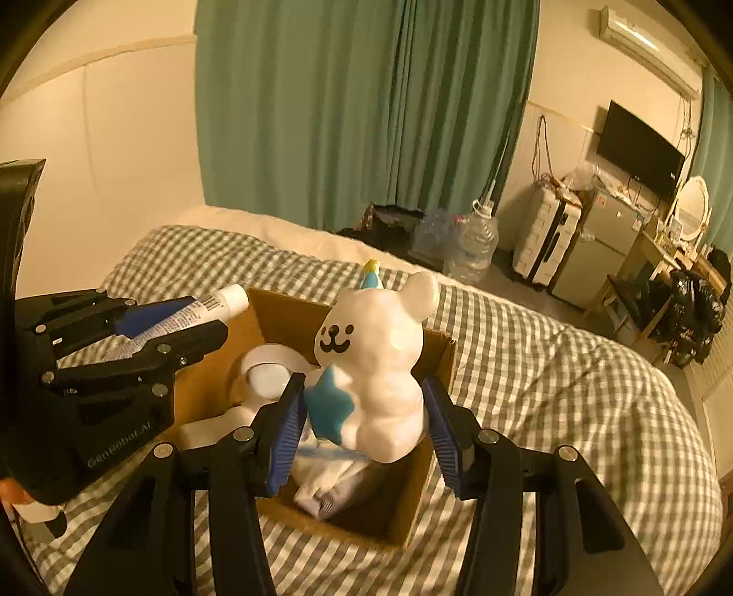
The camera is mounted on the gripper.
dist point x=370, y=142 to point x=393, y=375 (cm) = 196.5
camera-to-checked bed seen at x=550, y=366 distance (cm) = 31.0
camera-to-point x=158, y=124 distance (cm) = 46.2
